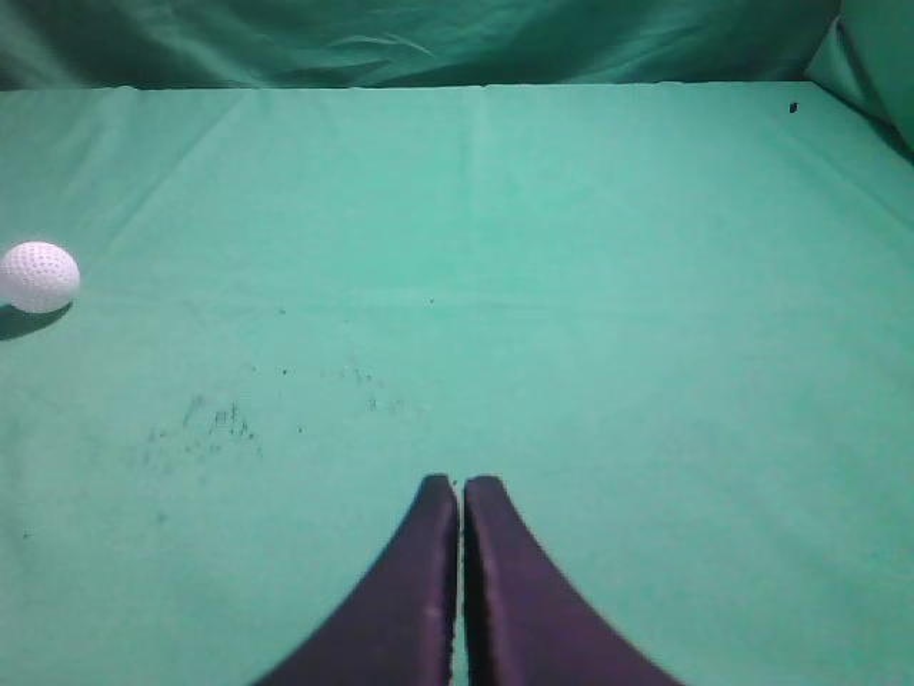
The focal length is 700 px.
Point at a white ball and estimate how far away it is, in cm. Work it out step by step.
Position in the image: (39, 275)
Opposite edges: (39, 242), (39, 313)
Size in the image = 313 - 242 = 71 px
True size ≈ 3.9 cm
Distance = focal length · true size / size in the image = 700 · 3.9 / 71 = 38.5 cm
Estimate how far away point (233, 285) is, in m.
0.415
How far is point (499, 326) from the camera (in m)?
0.371
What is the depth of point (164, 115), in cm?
63.8
